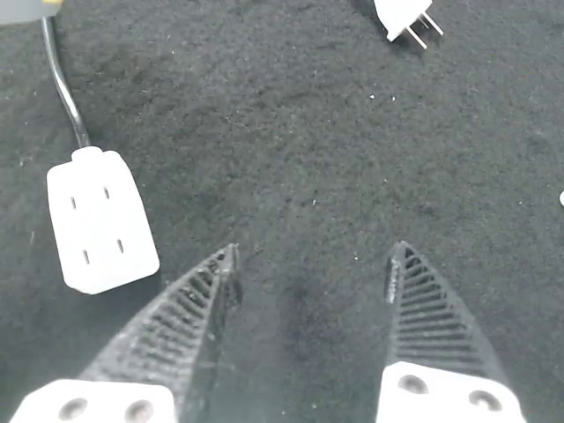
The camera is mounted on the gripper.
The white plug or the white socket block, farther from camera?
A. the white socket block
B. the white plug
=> B. the white plug
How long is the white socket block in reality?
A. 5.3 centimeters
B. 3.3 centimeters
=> A. 5.3 centimeters
